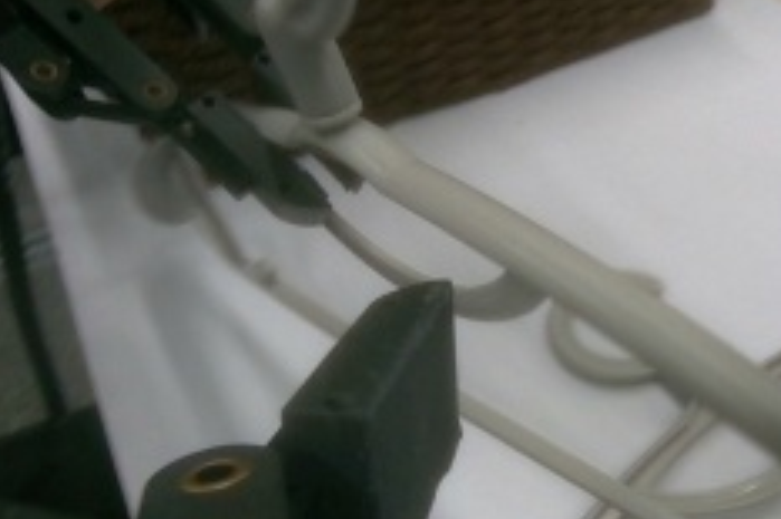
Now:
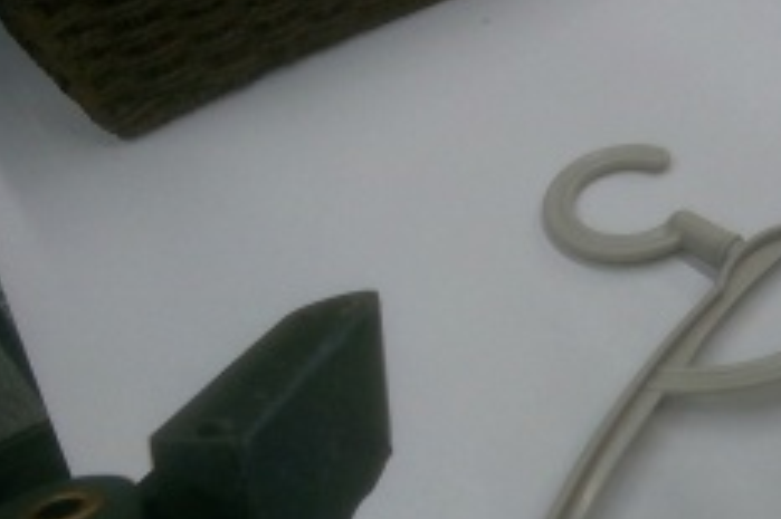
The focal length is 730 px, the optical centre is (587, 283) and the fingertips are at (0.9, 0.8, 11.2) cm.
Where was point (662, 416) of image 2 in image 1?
out of view
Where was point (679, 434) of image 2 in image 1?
out of view
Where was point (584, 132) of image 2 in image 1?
[591, 252]
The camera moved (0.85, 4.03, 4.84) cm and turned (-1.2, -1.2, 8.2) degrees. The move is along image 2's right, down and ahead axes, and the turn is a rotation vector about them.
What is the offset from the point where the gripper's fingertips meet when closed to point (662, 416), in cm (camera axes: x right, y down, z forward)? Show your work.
Match in image 1: out of view, so can't triangulate
Depth ~ 21.8 cm
Right of the camera = (x - centre x) * depth / focal length = (662 - 587) * 21.8 / 730 = 2.2 cm
Down from the camera = (y - centre y) * depth / focal length = (416 - 283) * 21.8 / 730 = 4.0 cm
Offset = (right, down, depth) - fingertips = (2.2, 4.0, 21.8) - (0.9, 0.8, 11.2) = (1.3, 3.2, 10.6) cm
Would the fingertips close on that exact spot? no
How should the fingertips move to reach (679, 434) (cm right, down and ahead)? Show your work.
Match in image 1: out of view, so can't triangulate
Depth ~ 21.4 cm
Right of the camera = (x - centre x) * depth / focal length = (679 - 587) * 21.4 / 730 = 2.7 cm
Down from the camera = (y - centre y) * depth / focal length = (434 - 283) * 21.4 / 730 = 4.4 cm
Offset = (right, down, depth) - fingertips = (2.7, 4.4, 21.4) - (0.9, 0.8, 11.2) = (1.8, 3.6, 10.2) cm
Would the fingertips close on that exact spot? no
